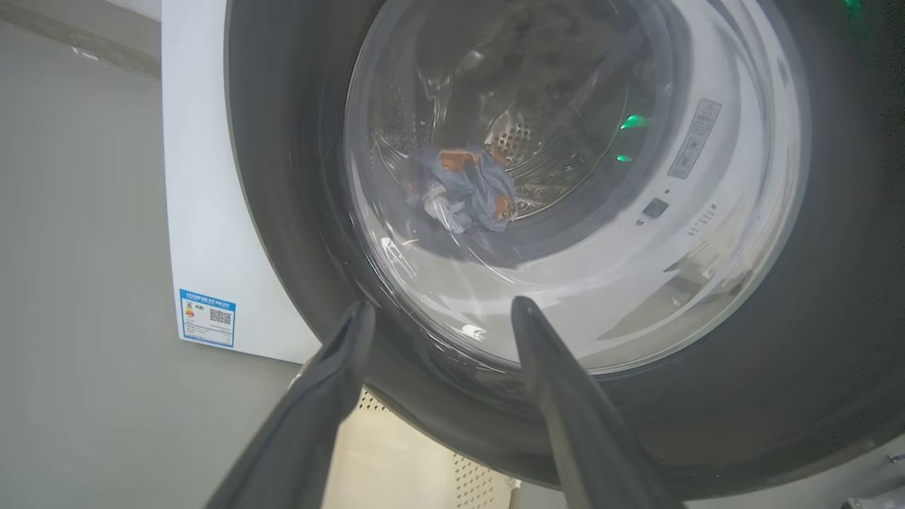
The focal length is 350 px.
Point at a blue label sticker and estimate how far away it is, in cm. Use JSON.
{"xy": [208, 313], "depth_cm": 44.9}
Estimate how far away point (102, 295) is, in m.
0.488
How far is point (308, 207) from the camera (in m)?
0.323
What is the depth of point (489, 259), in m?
0.442
